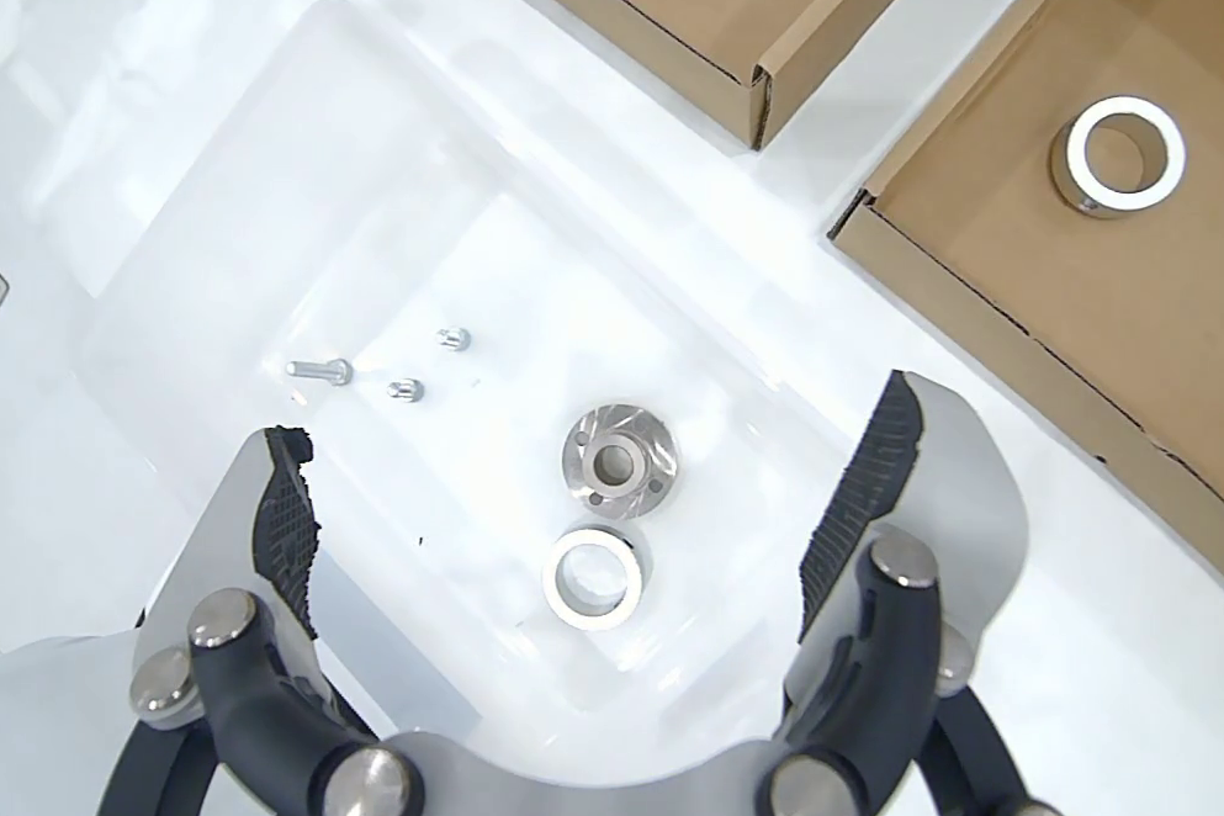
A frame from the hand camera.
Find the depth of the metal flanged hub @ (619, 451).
282 millimeters
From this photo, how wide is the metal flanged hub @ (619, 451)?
57 millimeters
